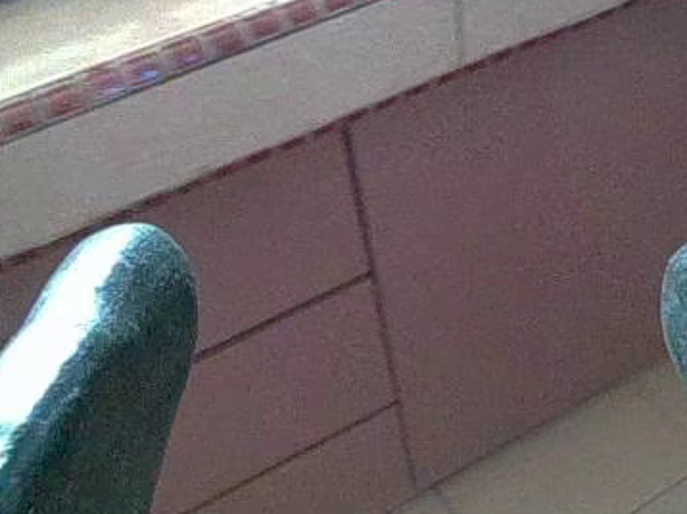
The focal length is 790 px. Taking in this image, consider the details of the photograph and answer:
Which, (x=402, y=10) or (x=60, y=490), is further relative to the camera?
(x=402, y=10)

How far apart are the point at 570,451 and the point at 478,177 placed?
0.46 m

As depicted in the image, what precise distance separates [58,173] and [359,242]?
24.7 cm

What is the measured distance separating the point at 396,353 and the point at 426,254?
11.4 cm

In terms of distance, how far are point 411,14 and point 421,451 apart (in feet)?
1.74

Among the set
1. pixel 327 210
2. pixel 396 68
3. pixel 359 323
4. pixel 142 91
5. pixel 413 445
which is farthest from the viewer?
pixel 413 445

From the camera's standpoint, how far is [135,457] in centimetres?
8.4

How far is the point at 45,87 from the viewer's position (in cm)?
35.8

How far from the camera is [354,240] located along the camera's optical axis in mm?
565

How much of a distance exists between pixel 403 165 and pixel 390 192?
2.2 cm

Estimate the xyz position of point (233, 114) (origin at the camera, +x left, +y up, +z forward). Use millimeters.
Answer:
(55, 72, 395)

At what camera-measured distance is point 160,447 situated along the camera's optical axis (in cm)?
9.5

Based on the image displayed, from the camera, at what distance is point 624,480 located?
869 mm

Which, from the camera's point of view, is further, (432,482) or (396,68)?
(432,482)

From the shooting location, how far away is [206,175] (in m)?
0.41

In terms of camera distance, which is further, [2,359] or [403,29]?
[403,29]

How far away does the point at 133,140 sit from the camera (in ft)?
1.24

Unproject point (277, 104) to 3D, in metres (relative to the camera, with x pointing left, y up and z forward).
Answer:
(0.033, 0.079, 0.404)

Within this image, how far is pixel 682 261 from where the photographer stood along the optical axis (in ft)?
0.32

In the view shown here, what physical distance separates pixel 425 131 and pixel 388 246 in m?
0.10

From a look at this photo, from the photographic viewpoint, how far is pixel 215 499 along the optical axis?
697 millimetres

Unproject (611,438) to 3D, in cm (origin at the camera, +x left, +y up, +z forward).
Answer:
(-31.8, -21.5, 90.6)

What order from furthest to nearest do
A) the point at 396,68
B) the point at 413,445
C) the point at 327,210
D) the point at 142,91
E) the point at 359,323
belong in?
the point at 413,445 → the point at 359,323 → the point at 327,210 → the point at 396,68 → the point at 142,91
